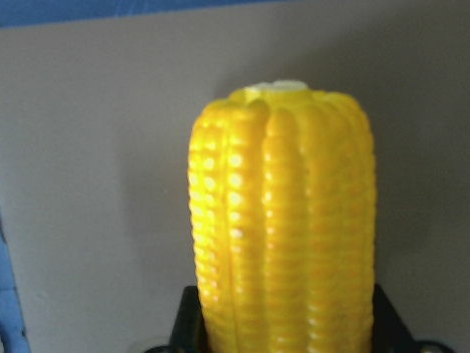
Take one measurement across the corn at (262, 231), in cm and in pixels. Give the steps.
True size ≈ 4.6 cm
Opposite edges: (192, 231), (373, 231)
Size in pixels = 373 − 192 = 181 px
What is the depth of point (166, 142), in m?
0.150
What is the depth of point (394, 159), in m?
0.152
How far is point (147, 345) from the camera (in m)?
0.130
